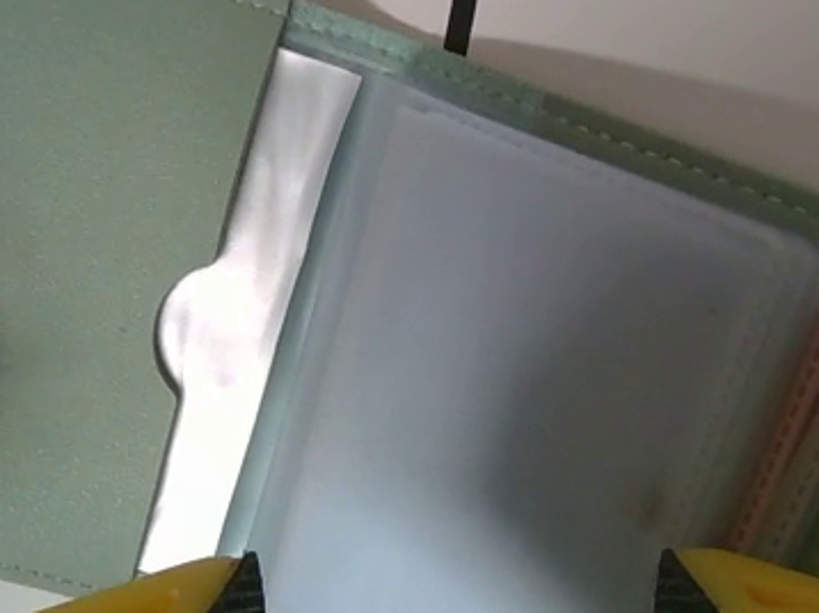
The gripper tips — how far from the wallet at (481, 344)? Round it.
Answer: Around 3 cm.
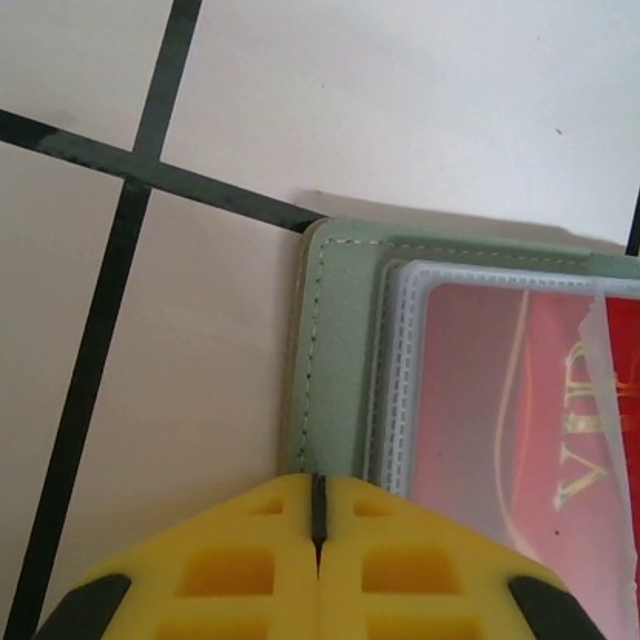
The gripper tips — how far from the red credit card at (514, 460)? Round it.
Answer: Around 3 cm.
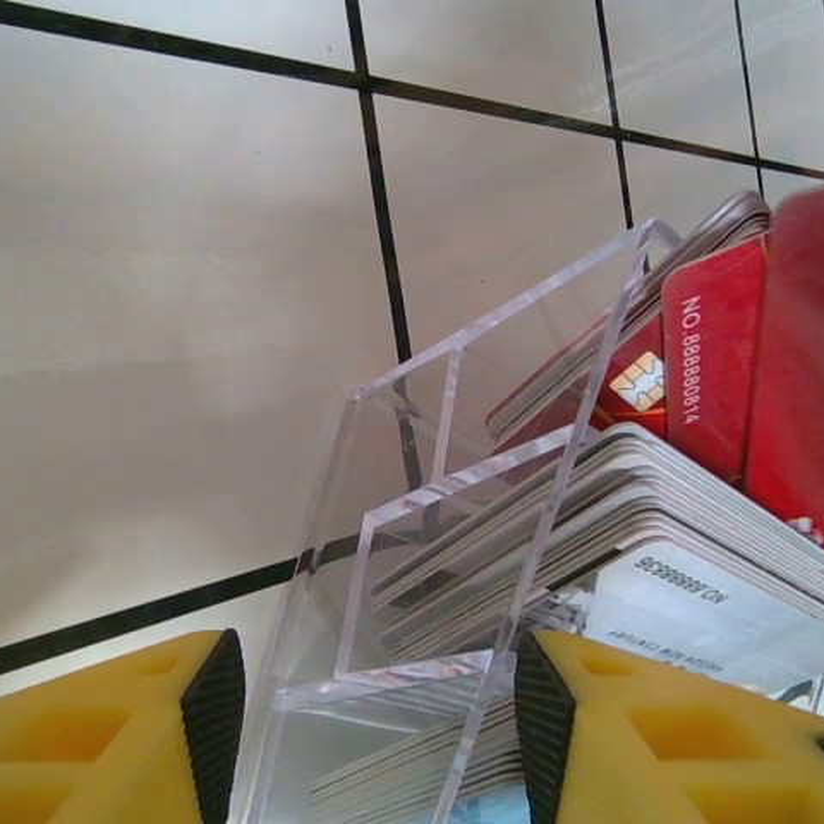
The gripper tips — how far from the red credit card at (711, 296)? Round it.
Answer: Around 7 cm.
